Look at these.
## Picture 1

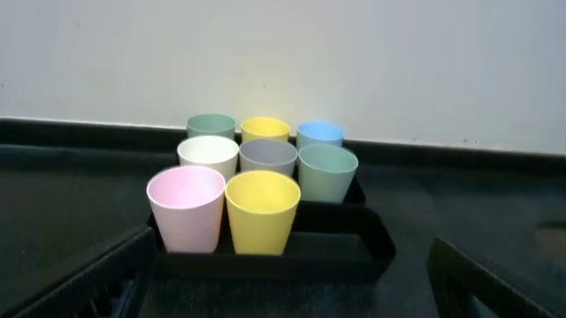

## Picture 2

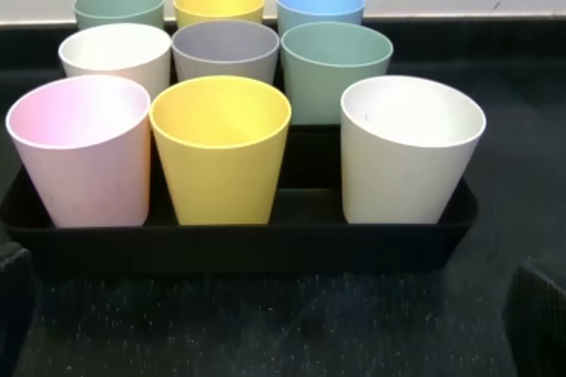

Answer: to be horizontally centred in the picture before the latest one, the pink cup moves right.
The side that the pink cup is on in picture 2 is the left.
